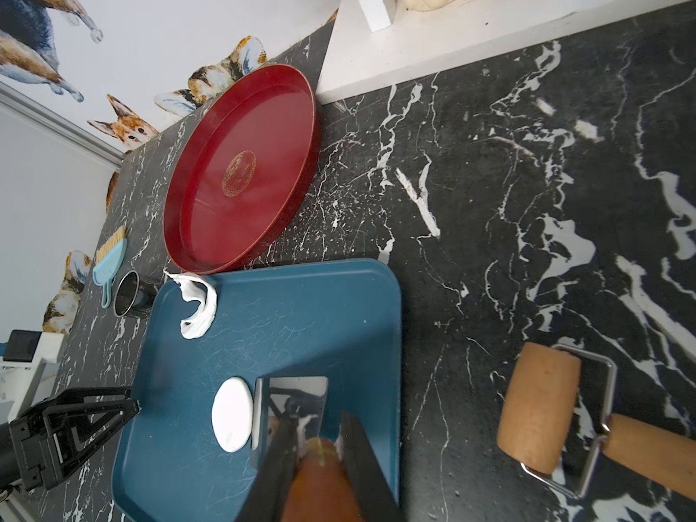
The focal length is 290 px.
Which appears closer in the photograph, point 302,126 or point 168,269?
point 302,126

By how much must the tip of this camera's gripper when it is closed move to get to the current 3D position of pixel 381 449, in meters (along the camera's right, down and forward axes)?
(0.033, 0.079, 0.126)

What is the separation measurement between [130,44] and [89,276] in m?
0.478

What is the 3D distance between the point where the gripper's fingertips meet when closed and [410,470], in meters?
0.157

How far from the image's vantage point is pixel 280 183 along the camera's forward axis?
1.241 ft

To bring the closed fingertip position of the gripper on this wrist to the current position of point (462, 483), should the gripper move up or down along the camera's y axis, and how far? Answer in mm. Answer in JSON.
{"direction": "down", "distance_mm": 84}

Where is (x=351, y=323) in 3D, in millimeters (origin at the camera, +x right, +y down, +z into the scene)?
(1, 53, 265)

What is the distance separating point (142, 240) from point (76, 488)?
0.394 meters

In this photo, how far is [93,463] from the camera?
0.411m

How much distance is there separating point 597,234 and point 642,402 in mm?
93

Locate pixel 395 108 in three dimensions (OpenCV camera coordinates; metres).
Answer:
(0.049, -0.153, 0.322)

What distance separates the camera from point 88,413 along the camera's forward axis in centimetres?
27.9

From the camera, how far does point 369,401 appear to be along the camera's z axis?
0.235 metres

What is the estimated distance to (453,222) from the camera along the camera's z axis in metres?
0.253

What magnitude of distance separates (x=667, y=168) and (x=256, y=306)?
0.345 meters

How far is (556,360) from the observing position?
6.69 inches

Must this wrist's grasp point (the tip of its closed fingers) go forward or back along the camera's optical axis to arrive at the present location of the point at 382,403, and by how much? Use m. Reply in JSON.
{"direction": "forward", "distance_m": 0.136}

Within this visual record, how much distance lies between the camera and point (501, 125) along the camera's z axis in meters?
0.259

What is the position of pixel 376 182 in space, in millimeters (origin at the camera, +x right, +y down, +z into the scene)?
(27, -76, 306)

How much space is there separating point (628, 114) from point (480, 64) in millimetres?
124

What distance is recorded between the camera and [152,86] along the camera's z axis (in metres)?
0.574

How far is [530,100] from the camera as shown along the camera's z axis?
254mm

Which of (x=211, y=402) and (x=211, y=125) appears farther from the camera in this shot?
(x=211, y=125)

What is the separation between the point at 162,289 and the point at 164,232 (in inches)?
3.39

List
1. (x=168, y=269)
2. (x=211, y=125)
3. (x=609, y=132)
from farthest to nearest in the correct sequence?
1. (x=211, y=125)
2. (x=168, y=269)
3. (x=609, y=132)

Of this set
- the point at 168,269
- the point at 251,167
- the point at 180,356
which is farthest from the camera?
the point at 168,269
